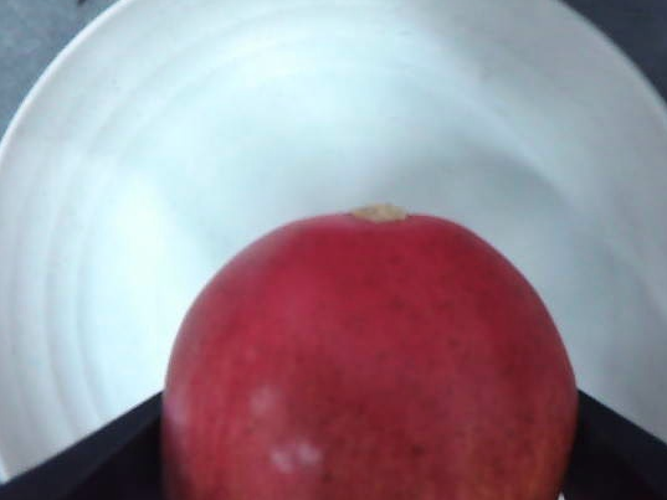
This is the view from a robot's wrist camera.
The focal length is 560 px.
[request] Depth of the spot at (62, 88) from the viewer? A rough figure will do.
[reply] From the viewpoint of this photo, the spot at (62, 88) is 163 millimetres away.
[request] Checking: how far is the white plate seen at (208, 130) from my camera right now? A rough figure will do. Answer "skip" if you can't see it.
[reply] The white plate seen at (208, 130) lies at roughly 172 millimetres from the camera.
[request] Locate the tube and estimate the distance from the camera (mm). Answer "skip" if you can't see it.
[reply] skip
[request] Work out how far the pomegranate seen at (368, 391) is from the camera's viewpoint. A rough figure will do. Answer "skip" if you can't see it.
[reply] The camera is separated from the pomegranate seen at (368, 391) by 80 millimetres.
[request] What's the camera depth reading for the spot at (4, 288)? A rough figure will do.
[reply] Relative to the camera, the spot at (4, 288) sits at a depth of 173 millimetres.
